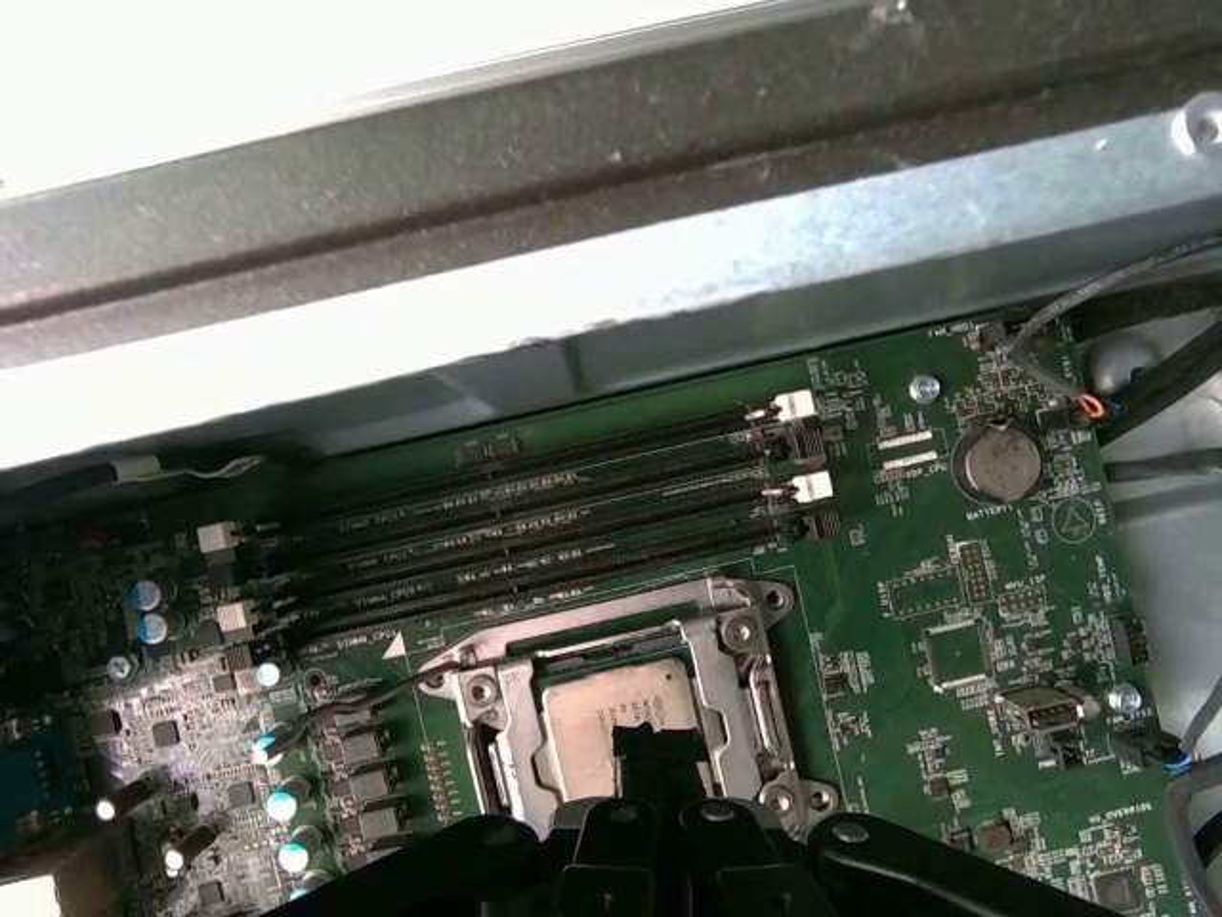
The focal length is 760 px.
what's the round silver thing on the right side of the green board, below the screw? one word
battery
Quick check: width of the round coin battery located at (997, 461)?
2.3 centimetres
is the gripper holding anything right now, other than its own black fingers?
nothing visible in its grip
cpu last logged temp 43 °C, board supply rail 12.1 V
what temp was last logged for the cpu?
43 °C
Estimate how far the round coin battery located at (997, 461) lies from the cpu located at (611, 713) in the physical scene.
12.1 centimetres
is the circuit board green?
yes, it's green
